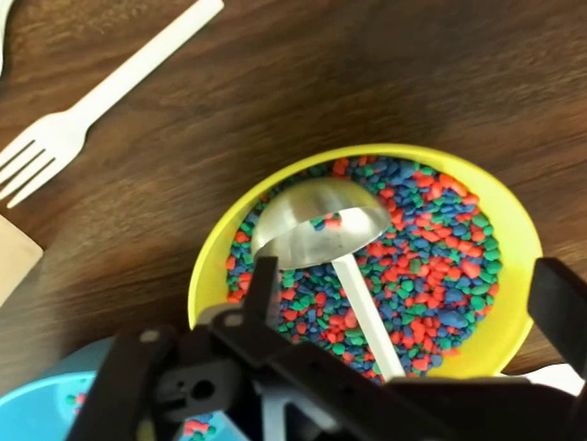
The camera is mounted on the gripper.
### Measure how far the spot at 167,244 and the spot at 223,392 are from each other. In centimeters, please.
17.9 centimeters

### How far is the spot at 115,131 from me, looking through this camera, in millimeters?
250 millimeters

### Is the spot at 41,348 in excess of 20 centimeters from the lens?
yes

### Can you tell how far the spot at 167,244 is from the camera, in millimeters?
283 millimeters

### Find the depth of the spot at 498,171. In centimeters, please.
26.9 centimeters

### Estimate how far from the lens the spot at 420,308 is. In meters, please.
0.272 meters

